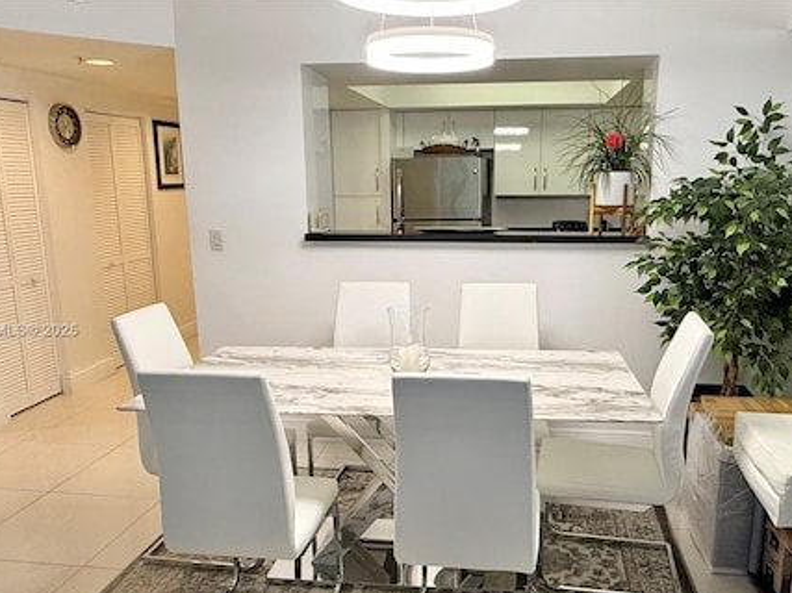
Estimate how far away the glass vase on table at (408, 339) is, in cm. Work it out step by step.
Endpoints: (407, 306), (410, 373)
Real size ≈ 23.5 cm
Size in the image = √((410 − 407)² + (373 − 306)²) = 67 px
Focal length ≈ 690 px
Distance from the camera = focal length × real size / size in the image = 690 × 23.5 / 67 = 242.0 cm
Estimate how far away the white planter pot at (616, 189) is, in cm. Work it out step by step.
Endpoints: (594, 189), (634, 189)
Real size ≈ 19.9 cm
Size in the image = 634 − 594 = 40 px
Distance from the camera = focal length × real size / size in the image = 690 × 19.9 / 40 = 343.3 cm
